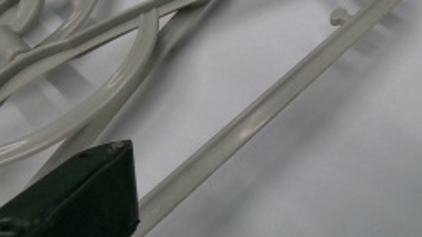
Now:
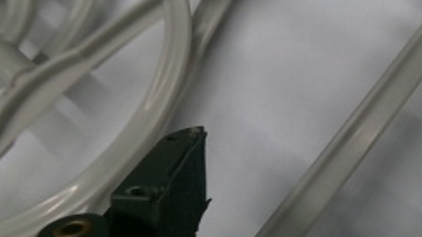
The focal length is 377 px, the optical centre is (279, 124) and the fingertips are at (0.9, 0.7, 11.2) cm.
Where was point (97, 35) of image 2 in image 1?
[84, 31]
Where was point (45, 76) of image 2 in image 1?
[39, 57]
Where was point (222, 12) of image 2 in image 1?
[187, 30]
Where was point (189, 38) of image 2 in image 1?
[153, 44]
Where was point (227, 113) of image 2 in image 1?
[179, 102]
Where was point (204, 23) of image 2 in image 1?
[169, 35]
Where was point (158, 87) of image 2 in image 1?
[120, 74]
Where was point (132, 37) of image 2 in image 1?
[112, 37]
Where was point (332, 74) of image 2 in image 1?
[263, 80]
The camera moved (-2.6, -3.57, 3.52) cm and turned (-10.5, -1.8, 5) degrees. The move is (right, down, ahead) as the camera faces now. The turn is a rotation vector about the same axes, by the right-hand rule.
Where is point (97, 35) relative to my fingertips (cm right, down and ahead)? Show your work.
Same point in image 1: (84, 31)
Lens distortion: small
With the camera's turn undone = (84, 31) rotated by (10.5, 1.8, -5) degrees = (77, -26)
Parallax in y = -26 - 35 = -61 px
Pixels from centre = -26 - 124 = -150 px
Depth = (focal length · move down - pixels from centre · move ahead) / parallax = (377 · (-3.57) - (-150) · 3.52) / (-61) = (-1345.89 - (-528)) / (-61) = -817.89 / (-61) = 13.4 cm
Right of the camera = (x - centre x) · depth / focal length = (97 - 279) · 13.4 / 377 = -6.5 cm
Down from the camera = (y - centre y) · depth / focal length = (35 - 124) · 13.4 / 377 = -3.2 cm
Offset = (right, down, depth) - fingertips = (-6.5, -3.2, 13.4) - (0.9, 0.7, 11.2) = (-7.4, -3.9, 2.2) cm
Between the fingers? no
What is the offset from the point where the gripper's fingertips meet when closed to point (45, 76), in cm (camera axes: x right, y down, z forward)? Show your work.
Same point in image 1: (39, 57)
Lens distortion: small
With the camera's turn undone = (39, 57) rotated by (10.5, 1.8, -5) degrees = (37, 6)
Parallax in y = 6 - 76 = -70 px
Pixels from centre = 6 - 124 = -118 px
Depth = (focal length · move down - pixels from centre · move ahead) / parallax = (377 · (-3.57) - (-118) · 3.52) / (-70) = (-1345.89 - (-415.36)) / (-70) = -930.53 / (-70) = 13.3 cm
Right of the camera = (x - centre x) · depth / focal length = (45 - 279) · 13.3 / 377 = -8.3 cm
Down from the camera = (y - centre y) · depth / focal length = (76 - 124) · 13.3 / 377 = -1.7 cm
Offset = (right, down, depth) - fingertips = (-8.3, -1.7, 13.3) - (0.9, 0.7, 11.2) = (-9.2, -2.4, 2.1) cm
Between the fingers? no
